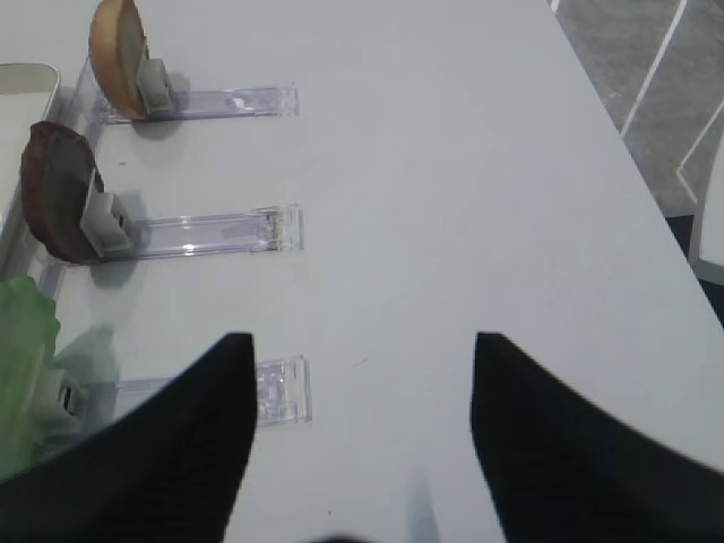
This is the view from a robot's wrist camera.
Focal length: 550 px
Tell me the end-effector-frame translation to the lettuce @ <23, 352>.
Left by 17.3 cm / down by 8.3 cm / forward by 14.2 cm
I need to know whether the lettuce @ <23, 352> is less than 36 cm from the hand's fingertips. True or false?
True
